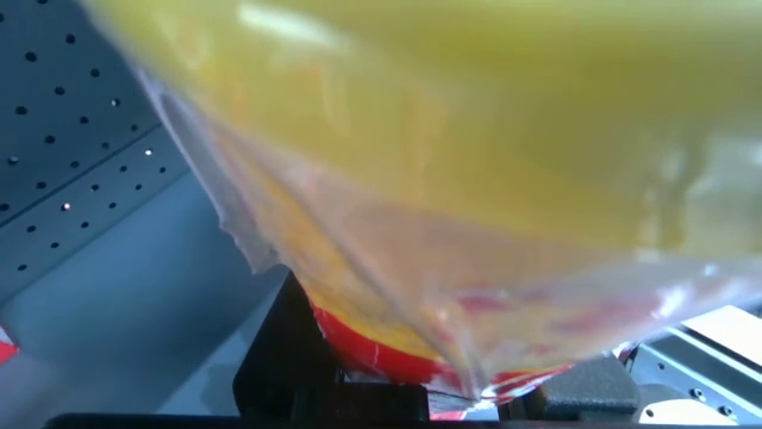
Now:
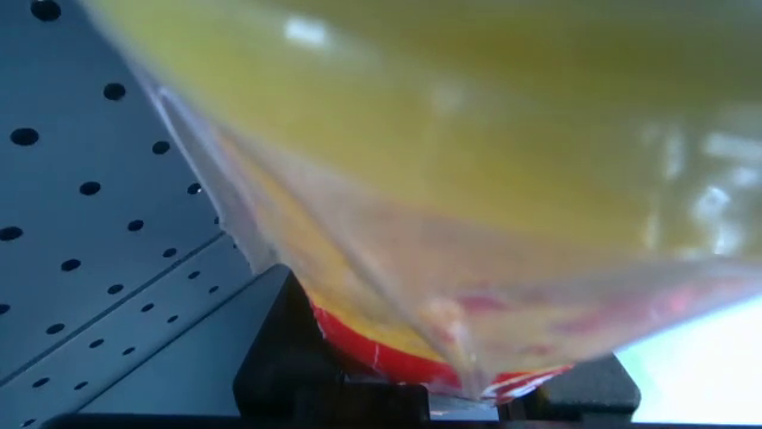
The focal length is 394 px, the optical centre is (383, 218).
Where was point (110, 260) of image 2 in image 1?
[103, 125]
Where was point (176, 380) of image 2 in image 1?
[144, 226]
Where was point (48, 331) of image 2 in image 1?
[70, 168]
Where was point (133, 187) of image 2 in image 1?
[115, 79]
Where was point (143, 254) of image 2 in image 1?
[120, 125]
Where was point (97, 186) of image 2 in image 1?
[97, 74]
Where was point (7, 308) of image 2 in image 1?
[53, 143]
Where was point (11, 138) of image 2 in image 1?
[64, 41]
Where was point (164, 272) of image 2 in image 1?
[131, 144]
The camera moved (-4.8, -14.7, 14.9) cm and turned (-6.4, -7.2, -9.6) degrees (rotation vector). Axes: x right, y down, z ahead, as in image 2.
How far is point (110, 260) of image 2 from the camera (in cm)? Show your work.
Same point in image 1: (103, 125)
Lens distortion: small
Without the rotation = (103, 125) rotated by (6.4, 7.2, 9.6) degrees = (184, 46)
Shift in y = 46 - 260 = -214 px
Pixels from centre = 46 - 218 = -172 px
Depth = (focal length * move down - pixels from centre * move ahead) / shift = (394 * (-14.7) - (-172) * 14.9) / (-214) = (-5791.8 - (-2562.8)) / (-214) = -3229 / (-214) = 15.1 cm
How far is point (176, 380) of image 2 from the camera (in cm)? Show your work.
Same point in image 1: (144, 226)
Lens distortion: small
Without the rotation = (144, 226) rotated by (6.4, 7.2, 9.6) degrees = (211, 149)
Shift in y = 149 - 380 = -231 px
Pixels from centre = 149 - 218 = -69 px
Depth = (focal length * move down - pixels from centre * move ahead) / shift = (394 * (-14.7) - (-69) * 14.9) / (-231) = (-5791.8 - (-1028.1)) / (-231) = -4763.7 / (-231) = 20.6 cm
